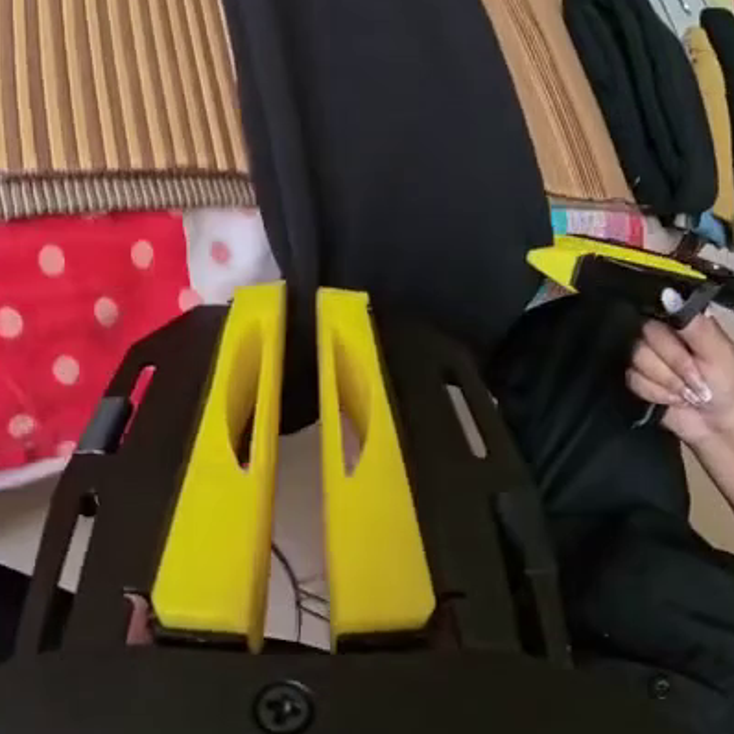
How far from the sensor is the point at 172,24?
7.00 inches

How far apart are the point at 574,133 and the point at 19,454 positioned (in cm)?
60.6

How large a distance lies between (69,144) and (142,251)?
1.81 inches

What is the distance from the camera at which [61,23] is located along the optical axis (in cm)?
14.4

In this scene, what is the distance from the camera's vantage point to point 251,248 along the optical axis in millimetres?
204

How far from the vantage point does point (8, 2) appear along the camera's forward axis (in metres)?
0.128

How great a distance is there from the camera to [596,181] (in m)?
0.567

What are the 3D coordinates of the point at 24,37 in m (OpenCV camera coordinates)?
(-0.120, -0.115, 0.134)

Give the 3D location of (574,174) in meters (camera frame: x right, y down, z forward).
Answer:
(0.225, -0.198, 0.508)

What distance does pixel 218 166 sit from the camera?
188mm

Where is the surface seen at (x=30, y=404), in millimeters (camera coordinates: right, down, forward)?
(-112, 15, 152)

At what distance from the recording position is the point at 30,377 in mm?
148

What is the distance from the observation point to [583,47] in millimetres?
627

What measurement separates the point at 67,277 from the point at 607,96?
0.765 meters

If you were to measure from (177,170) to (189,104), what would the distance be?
0.103ft

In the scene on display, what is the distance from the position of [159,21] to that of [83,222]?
3.82 inches

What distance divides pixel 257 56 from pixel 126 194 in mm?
83

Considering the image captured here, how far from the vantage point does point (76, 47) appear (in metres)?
0.148
